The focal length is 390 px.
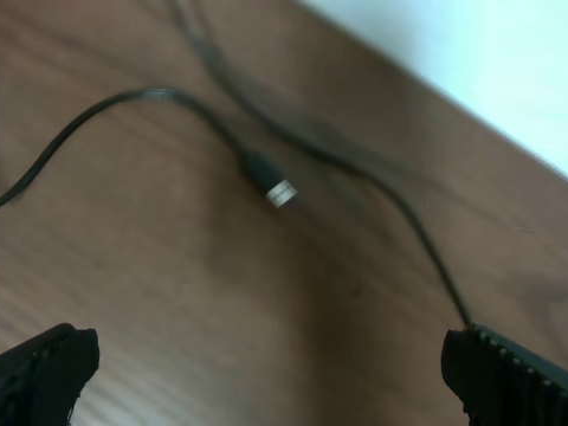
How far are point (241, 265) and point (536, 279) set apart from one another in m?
0.212

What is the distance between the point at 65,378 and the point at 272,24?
0.278 metres

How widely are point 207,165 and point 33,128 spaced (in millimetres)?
114

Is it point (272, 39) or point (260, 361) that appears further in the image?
point (272, 39)

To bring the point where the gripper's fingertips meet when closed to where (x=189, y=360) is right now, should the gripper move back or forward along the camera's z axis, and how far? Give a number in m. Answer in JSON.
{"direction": "forward", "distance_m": 0.132}

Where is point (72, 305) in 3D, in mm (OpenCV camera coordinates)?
(-125, 55, 223)

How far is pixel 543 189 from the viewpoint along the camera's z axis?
0.299m

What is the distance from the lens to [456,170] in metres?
0.289

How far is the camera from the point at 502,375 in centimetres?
7.8

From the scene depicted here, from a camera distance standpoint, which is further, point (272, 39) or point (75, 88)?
point (272, 39)

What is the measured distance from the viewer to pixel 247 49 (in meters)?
0.283

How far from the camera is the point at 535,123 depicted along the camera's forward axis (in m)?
0.275

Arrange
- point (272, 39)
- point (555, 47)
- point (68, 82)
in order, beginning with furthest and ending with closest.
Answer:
point (272, 39) → point (68, 82) → point (555, 47)

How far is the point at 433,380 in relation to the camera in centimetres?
25.0

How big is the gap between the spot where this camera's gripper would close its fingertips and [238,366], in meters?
0.151

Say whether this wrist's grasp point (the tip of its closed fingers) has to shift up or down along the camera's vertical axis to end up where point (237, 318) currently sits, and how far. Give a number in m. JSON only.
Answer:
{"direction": "down", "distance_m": 0.032}

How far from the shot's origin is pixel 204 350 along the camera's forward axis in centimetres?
23.0

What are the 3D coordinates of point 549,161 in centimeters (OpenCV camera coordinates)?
(20.2, -3.9, 29.6)

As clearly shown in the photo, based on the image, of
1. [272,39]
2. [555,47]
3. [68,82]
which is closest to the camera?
[555,47]

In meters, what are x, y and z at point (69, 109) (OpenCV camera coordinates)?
(-0.143, -0.069, 0.249)

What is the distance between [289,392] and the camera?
23.3 centimetres

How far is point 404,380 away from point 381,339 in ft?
0.095

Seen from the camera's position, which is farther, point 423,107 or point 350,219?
point 423,107

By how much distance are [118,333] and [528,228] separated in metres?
0.293

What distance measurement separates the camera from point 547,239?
0.949 ft

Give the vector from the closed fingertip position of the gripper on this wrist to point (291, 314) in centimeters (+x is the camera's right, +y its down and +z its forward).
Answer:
(0.9, 3.0, 14.9)

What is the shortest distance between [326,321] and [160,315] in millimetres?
103
